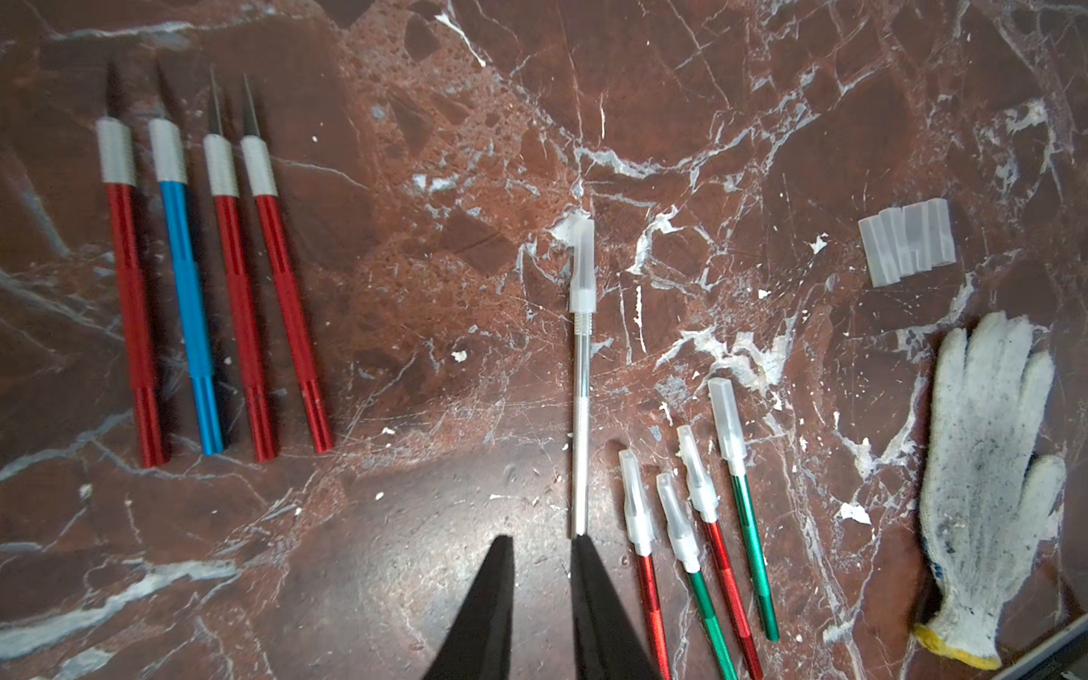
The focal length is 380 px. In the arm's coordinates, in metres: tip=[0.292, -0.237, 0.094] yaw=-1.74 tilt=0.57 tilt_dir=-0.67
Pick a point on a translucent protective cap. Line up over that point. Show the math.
Translucent protective cap: at (636, 511)
Spot straight below the gripper: (488, 460)
Offset right in the picture ≈ 0.069 m
Offset up in the picture ≈ -0.026 m
Picture right, in the arm's axes = (cos(yaw), sin(yaw)) = (cos(-1.74), sin(-1.74)) = (-0.168, -0.986)
Picture up, in the arm's axes = (-sin(yaw), cos(yaw)) = (0.986, -0.168)
Move = offset right × picture right + offset up × picture up = 0.069 × (-0.168, -0.986) + (-0.026) × (0.986, -0.168) = (-0.037, -0.064) m
New position = tip + move = (0.292, -0.237) + (-0.037, -0.064) = (0.255, -0.301) m
Length of the move = √((-0.037)² + (-0.064)²) = 0.074 m
Lined up before moving (within 0.02 m)? 0.074 ≥ 0.02, so no
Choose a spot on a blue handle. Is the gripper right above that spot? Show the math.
Blue handle: at (187, 279)
Spot straight below the gripper: (488, 460)
Offset right in the picture ≈ -0.111 m
Offset up in the picture ≈ 0.071 m
Picture right, in the arm's axes = (cos(yaw), sin(yaw)) = (cos(-1.74), sin(-1.74)) = (-0.168, -0.986)
Picture up, in the arm's axes = (-sin(yaw), cos(yaw)) = (0.986, -0.168)
Move = offset right × picture right + offset up × picture up = -0.111 × (-0.168, -0.986) + 0.071 × (0.986, -0.168) = (0.089, 0.098) m
New position = tip + move = (0.292, -0.237) + (0.089, 0.098) = (0.381, -0.139) m
Length of the move = √(0.089² + 0.098²) = 0.132 m
Lined up (within 0.02 m)? 0.132 ≥ 0.02, so no
